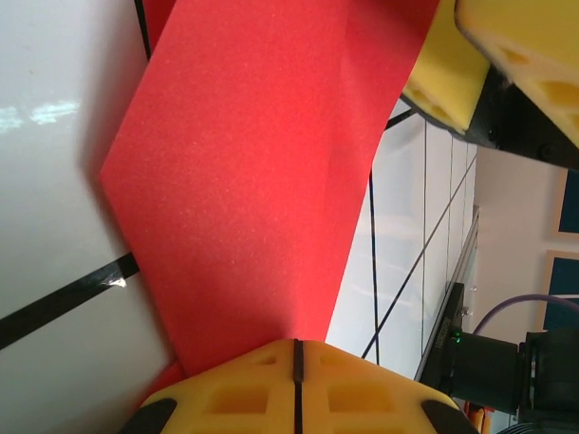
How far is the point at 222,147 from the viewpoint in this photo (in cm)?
7.1

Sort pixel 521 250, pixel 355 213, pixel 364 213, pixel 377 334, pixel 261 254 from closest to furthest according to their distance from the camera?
pixel 261 254, pixel 355 213, pixel 364 213, pixel 377 334, pixel 521 250

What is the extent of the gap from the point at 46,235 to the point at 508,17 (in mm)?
86

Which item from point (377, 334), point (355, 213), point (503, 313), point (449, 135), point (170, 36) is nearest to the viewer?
point (170, 36)

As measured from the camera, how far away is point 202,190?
70 millimetres

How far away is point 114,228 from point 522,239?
653mm

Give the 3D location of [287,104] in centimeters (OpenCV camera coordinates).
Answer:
(0.0, -2.4, 7.9)

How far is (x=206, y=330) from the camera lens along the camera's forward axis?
0.08m

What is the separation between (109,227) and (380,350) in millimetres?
172

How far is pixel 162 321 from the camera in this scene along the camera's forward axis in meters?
0.07

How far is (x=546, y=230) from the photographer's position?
0.56 m

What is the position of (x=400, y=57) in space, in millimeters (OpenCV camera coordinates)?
(31, -45, 106)

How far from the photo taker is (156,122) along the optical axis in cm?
6.2

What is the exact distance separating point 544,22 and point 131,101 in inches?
2.88

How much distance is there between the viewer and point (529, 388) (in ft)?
1.00

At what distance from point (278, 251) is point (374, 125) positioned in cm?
5.1

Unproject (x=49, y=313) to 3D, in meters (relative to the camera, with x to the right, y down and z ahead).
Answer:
(-0.035, 0.014, 0.054)

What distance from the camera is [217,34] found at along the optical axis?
6.5cm

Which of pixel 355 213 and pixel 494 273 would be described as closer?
pixel 355 213

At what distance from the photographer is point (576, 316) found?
0.58 metres

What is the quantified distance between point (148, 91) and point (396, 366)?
22.5cm

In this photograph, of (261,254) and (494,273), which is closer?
(261,254)

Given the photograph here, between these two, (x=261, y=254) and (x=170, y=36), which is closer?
(x=170, y=36)
